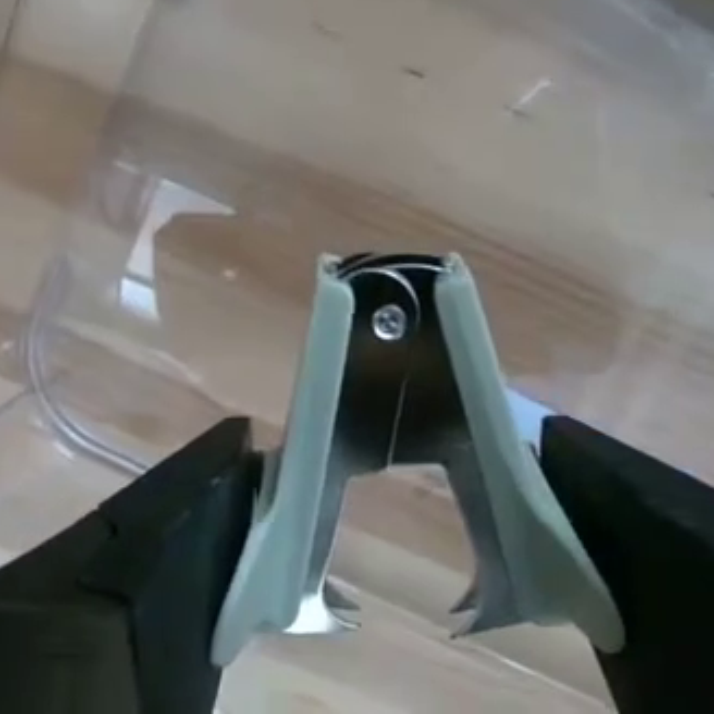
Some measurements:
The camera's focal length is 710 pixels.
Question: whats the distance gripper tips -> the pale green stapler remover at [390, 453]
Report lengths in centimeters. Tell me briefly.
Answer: About 1.1 centimetres straight-line.

